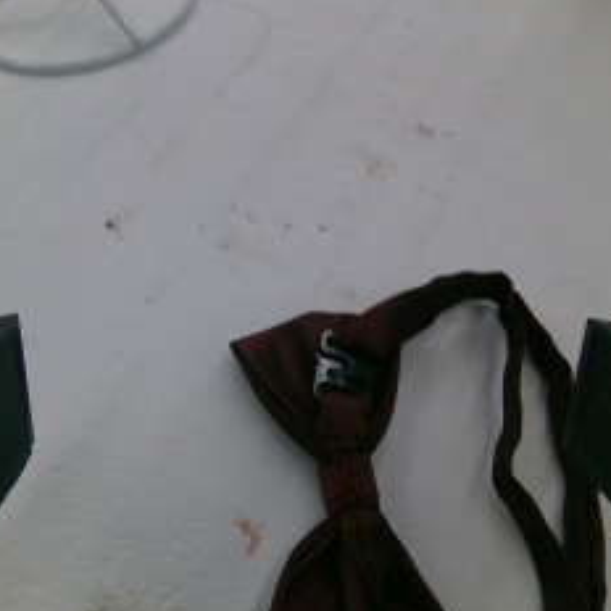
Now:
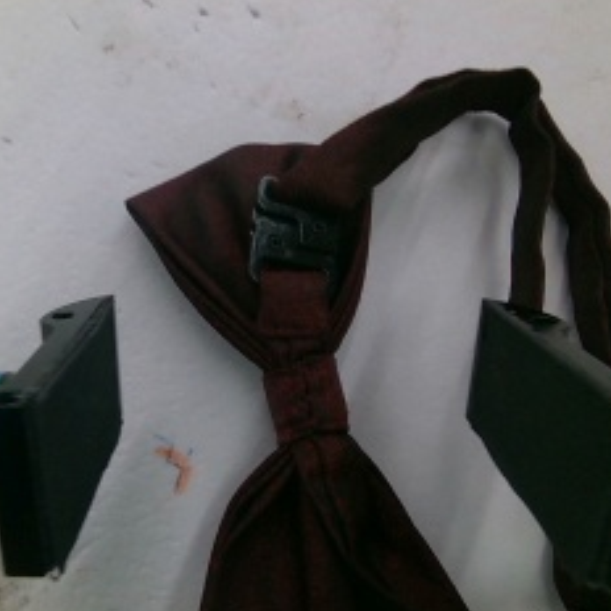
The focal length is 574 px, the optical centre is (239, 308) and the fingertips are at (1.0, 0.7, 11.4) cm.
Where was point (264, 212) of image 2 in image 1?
[324, 354]
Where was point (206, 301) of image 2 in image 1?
[282, 412]
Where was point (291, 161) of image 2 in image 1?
[344, 323]
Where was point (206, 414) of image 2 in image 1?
[276, 497]
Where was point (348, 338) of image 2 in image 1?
[381, 446]
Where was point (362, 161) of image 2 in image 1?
[392, 325]
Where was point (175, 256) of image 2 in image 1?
[262, 380]
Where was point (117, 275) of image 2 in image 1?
[218, 394]
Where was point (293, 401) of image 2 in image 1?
[339, 482]
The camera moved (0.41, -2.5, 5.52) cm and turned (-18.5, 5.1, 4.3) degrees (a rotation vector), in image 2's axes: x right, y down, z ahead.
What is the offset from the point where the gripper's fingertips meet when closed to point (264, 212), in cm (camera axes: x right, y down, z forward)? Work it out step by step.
Match in image 1: (324, 354)
Lens distortion: small
Without the rotation = (324, 354) rotated by (18.5, -5.1, -4.3) degrees = (270, 161)
Disparity in y = 161 − 212 = -51 px
Pixels from centre = 161 − 308 = -147 px
Depth = (focal length × move down − pixels from centre × move ahead) / disparity = (574 × (-2.5) − (-147) × 5.52) / (-51) = (-1435 − (-811.44)) / (-51) = -623.56 / (-51) = 12.2 cm
Right of the camera = (x − centre x) × depth / focal length = (264 − 239) × 12.2 / 574 = 0.5 cm
Down from the camera = (y − centre y) × depth / focal length = (212 − 308) × 12.2 / 574 = -2.0 cm
From the fingertips = (right, down, depth) − fingertips = (0.5, -2.0, 12.2) − (1.0, 0.7, 11.4) = (-0.5, -2.7, 0.8) cm
Between the fingers? no
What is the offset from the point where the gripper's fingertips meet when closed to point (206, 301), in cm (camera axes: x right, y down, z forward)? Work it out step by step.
Match in image 1: (282, 412)
Lens distortion: small
Without the rotation = (282, 412) rotated by (18.5, -5.1, -4.3) degrees = (231, 223)
Disparity in y = 223 − 301 = -78 px
Pixels from centre = 223 − 308 = -85 px
Depth = (focal length × move down − pixels from centre × move ahead) / disparity = (574 × (-2.5) − (-85) × 5.52) / (-78) = (-1435 − (-469.2)) / (-78) = -965.8 / (-78) = 12.4 cm
Right of the camera = (x − centre x) × depth / focal length = (206 − 239) × 12.4 / 574 = -0.7 cm
Down from the camera = (y − centre y) × depth / focal length = (301 − 308) × 12.4 / 574 = -0.2 cm
From the fingertips = (right, down, depth) − fingertips = (-0.7, -0.2, 12.4) − (1.0, 0.7, 11.4) = (-1.7, -0.9, 1.0) cm
Between the fingers? maybe
